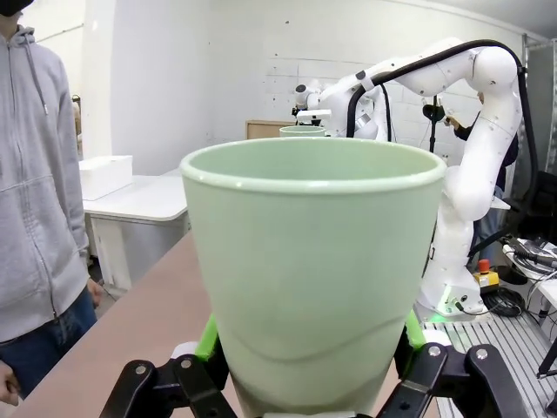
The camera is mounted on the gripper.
Guess how far the spot at pixel (363,221) is from the lens.
(A) 7 mm
(B) 14 mm
(C) 61 mm
(D) 30 mm
Answer: C
The spot at pixel (533,94) — depth?
(A) 5499 mm
(B) 2806 mm
(C) 731 mm
(D) 1432 mm
Answer: B
Is the spot at pixel (116,326) in front of the spot at pixel (513,36), as seen from the camera?
(A) No
(B) Yes
Answer: B
Find the depth of the spot at pixel (111,382).
(A) 153 mm
(B) 243 mm
(C) 385 mm
(D) 609 mm
Answer: C
If I'm looking through this camera, how far away is the spot at pixel (352,282)?
(A) 68 mm
(B) 122 mm
Answer: A
